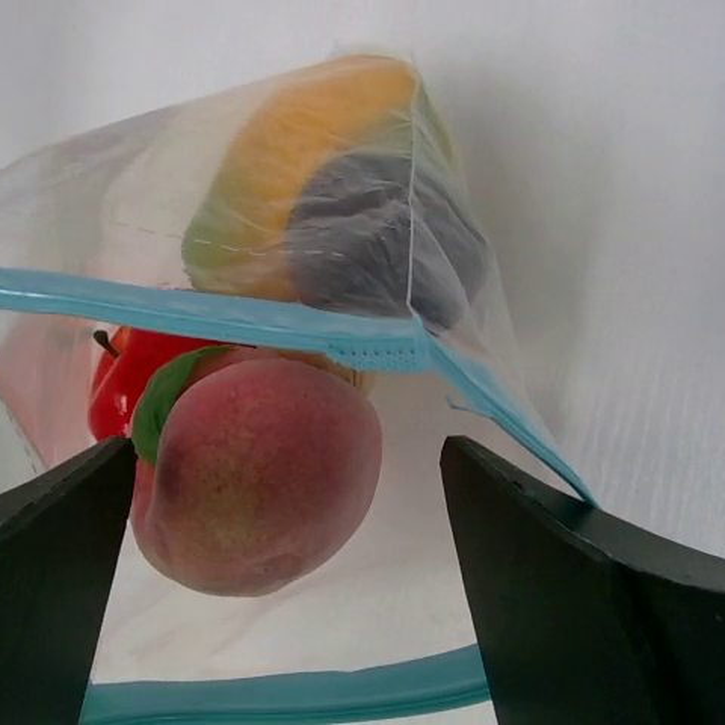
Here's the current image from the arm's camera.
Q: How wide is the peach at (257, 484), for grasping purposes? Roughly is fine.
A: approximately 52 millimetres
Q: What is the depth value of the peach at (257, 484)? Roughly is fine.
A: approximately 130 millimetres
